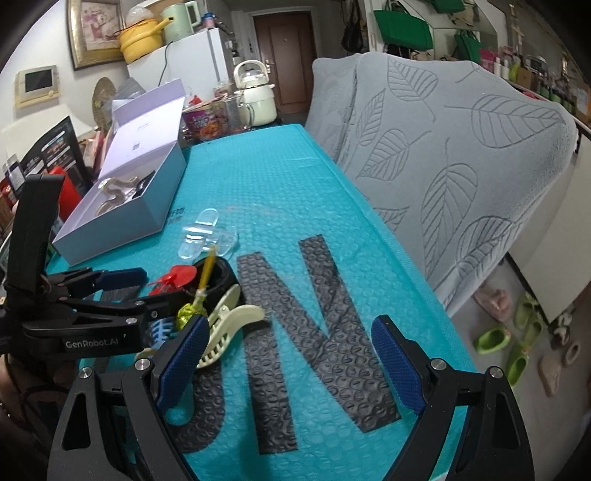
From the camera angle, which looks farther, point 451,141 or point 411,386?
point 451,141

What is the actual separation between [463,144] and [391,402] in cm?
30.3

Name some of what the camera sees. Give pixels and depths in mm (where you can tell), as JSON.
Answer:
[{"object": "gift box", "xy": [121, 221], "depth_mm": 240}, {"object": "clear clip", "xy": [204, 233]}, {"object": "desk", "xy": [280, 177], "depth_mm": 306}, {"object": "lollipop", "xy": [191, 310]}]

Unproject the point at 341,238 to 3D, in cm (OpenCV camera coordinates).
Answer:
(4.8, -1.4, 21.0)

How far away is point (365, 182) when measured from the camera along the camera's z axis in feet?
1.315

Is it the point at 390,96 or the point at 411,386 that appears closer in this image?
the point at 411,386

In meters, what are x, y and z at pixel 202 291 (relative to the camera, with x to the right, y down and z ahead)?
(-0.066, 0.029, 0.160)

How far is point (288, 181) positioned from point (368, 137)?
22.1 centimetres

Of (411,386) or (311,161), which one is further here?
(311,161)

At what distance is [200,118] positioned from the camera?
485 mm

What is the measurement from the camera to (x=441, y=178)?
9.90 inches

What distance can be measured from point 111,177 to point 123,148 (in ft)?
0.265

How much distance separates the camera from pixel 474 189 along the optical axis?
0.664ft

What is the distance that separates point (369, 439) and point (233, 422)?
8.5cm

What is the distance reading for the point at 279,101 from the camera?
10.724 ft

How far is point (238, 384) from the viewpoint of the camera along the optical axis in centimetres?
13.4

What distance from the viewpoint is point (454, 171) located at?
0.752 ft

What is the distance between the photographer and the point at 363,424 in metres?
0.099
